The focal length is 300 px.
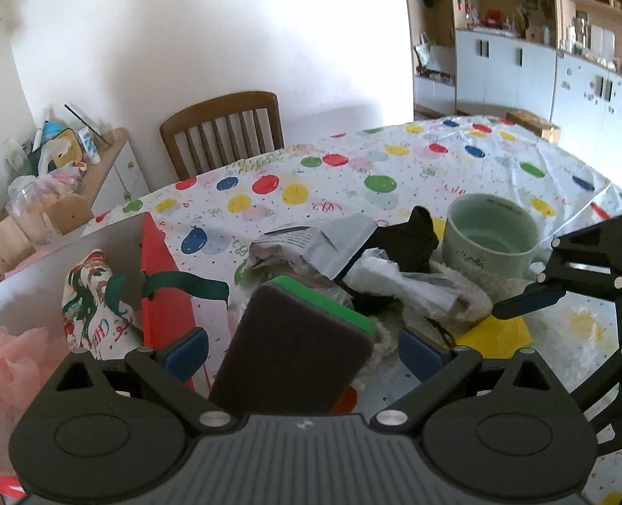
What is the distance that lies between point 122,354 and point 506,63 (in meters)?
2.590

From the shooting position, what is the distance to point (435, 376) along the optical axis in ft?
0.253

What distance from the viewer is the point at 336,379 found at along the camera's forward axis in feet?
0.418

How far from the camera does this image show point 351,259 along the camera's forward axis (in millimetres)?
247

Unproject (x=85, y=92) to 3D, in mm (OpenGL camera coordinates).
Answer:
(-812, 591, -750)

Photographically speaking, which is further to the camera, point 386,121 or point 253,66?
point 386,121

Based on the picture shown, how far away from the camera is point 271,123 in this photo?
1.033 metres

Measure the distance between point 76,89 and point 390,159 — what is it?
110.4 centimetres

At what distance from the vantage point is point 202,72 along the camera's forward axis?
915 millimetres

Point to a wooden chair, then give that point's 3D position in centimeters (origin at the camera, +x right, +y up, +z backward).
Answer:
(222,131), at (-33.5, 46.7, -106.0)

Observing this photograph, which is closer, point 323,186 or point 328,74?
point 323,186

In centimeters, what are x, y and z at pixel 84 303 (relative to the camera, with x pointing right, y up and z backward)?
(-21.0, -4.6, -22.0)

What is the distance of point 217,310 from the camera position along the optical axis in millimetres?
289

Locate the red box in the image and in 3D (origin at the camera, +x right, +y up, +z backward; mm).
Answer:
[166,319], at (-98, -45, -186)

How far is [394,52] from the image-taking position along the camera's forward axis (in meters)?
1.120

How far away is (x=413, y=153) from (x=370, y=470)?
20.29 inches

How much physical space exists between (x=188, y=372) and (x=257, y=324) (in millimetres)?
38

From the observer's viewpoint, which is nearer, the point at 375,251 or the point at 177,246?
the point at 375,251

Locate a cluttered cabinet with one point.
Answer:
[65,167]

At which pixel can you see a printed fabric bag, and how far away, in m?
(94, 300), 0.197 m

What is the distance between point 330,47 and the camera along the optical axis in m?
1.023
